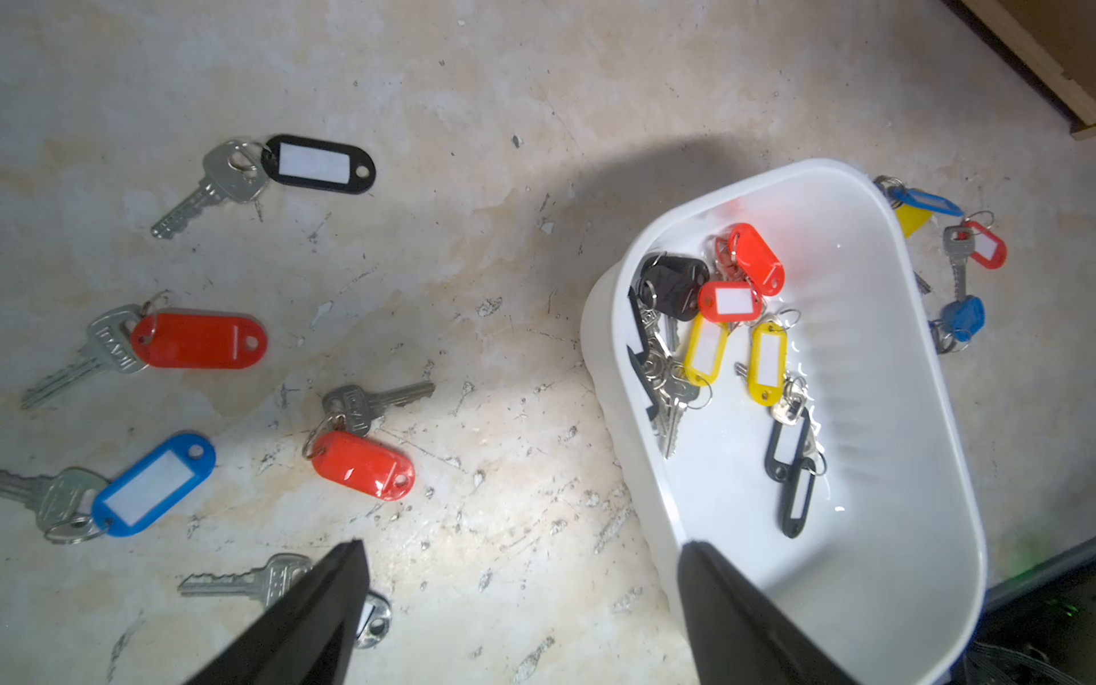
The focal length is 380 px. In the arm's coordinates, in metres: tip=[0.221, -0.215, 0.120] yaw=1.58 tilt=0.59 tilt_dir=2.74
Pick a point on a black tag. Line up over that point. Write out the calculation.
Black tag: at (306, 162)
Where the gripper would land: (483, 460)
Error right in the image ~ -0.085 m
Error up in the image ~ 0.135 m
Image right, in the arm's axes = (cos(yaw), sin(yaw)) = (cos(1.58), sin(1.58)) = (-0.009, 1.000)
Image up, in the arm's axes = (-sin(yaw), cos(yaw)) = (-1.000, -0.009)
Move = error right * image right + error up * image up = -0.085 * (-0.009, 1.000) + 0.135 * (-1.000, -0.009) = (-0.134, -0.086) m
Target = tip + move = (0.221, -0.215) + (-0.134, -0.086) = (0.087, -0.301) m
Length of the move = sqrt((-0.134)**2 + (-0.086)**2) = 0.159 m
Lined up before moving (within 0.02 m)? 0.159 >= 0.02, so no
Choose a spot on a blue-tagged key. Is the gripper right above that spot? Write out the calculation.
Blue-tagged key: at (150, 488)
Where the gripper would land: (483, 460)
Error right in the image ~ -0.142 m
Error up in the image ~ -0.003 m
Image right, in the arm's axes = (cos(yaw), sin(yaw)) = (cos(1.58), sin(1.58)) = (-0.009, 1.000)
Image up, in the arm's axes = (-sin(yaw), cos(yaw)) = (-1.000, -0.009)
Move = error right * image right + error up * image up = -0.142 * (-0.009, 1.000) + (-0.003) * (-1.000, -0.009) = (0.004, -0.142) m
Target = tip + move = (0.221, -0.215) + (0.004, -0.142) = (0.225, -0.357) m
Length of the move = sqrt(0.004**2 + (-0.142)**2) = 0.142 m
Lined up (within 0.02 m)? 0.142 >= 0.02, so no
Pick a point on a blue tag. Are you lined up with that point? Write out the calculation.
Blue tag: at (907, 196)
Where the gripper would land: (483, 460)
Error right in the image ~ 0.301 m
Error up in the image ~ 0.158 m
Image right, in the arm's axes = (cos(yaw), sin(yaw)) = (cos(1.58), sin(1.58)) = (-0.009, 1.000)
Image up, in the arm's axes = (-sin(yaw), cos(yaw)) = (-1.000, -0.009)
Move = error right * image right + error up * image up = 0.301 * (-0.009, 1.000) + 0.158 * (-1.000, -0.009) = (-0.161, 0.300) m
Target = tip + move = (0.221, -0.215) + (-0.161, 0.300) = (0.060, 0.085) m
Length of the move = sqrt((-0.161)**2 + 0.300**2) = 0.340 m
Lined up (within 0.02 m)? 0.340 >= 0.02, so no
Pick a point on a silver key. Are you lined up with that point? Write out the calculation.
Silver key: at (230, 181)
Where the gripper would land: (483, 460)
Error right in the image ~ -0.116 m
Error up in the image ~ 0.124 m
Image right, in the arm's axes = (cos(yaw), sin(yaw)) = (cos(1.58), sin(1.58)) = (-0.009, 1.000)
Image up, in the arm's axes = (-sin(yaw), cos(yaw)) = (-1.000, -0.009)
Move = error right * image right + error up * image up = -0.116 * (-0.009, 1.000) + 0.124 * (-1.000, -0.009) = (-0.123, -0.117) m
Target = tip + move = (0.221, -0.215) + (-0.123, -0.117) = (0.098, -0.332) m
Length of the move = sqrt((-0.123)**2 + (-0.117)**2) = 0.170 m
Lined up (within 0.02 m)? 0.170 >= 0.02, so no
